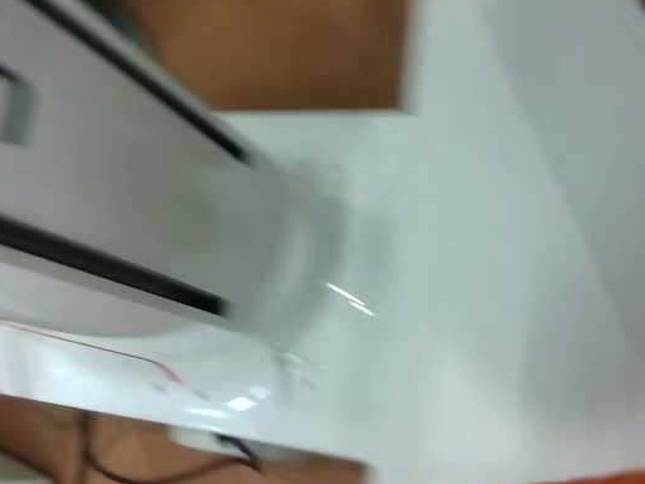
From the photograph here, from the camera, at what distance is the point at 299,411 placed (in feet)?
1.019

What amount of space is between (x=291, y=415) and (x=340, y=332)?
4.0 cm

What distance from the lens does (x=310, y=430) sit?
1.006 feet

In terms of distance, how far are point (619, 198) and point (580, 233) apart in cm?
2.0

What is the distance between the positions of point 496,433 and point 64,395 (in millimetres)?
201

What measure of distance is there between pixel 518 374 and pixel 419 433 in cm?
4.4

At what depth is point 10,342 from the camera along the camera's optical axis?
372mm

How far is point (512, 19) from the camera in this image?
320 mm

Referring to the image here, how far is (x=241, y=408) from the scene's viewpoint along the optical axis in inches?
12.63

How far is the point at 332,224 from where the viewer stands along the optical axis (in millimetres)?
326

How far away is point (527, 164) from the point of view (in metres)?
0.302

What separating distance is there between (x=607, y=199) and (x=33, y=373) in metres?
0.271

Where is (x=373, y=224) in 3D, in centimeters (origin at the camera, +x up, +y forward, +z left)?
(0.8, 31.9, -2.2)

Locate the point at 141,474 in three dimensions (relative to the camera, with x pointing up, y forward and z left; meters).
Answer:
(-0.203, 0.658, 0.158)

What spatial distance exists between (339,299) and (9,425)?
53.1 cm

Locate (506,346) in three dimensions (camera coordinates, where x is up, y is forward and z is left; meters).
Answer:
(-0.040, 0.286, -0.071)

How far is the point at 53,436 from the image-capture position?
0.701m

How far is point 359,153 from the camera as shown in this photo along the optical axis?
33.0 centimetres
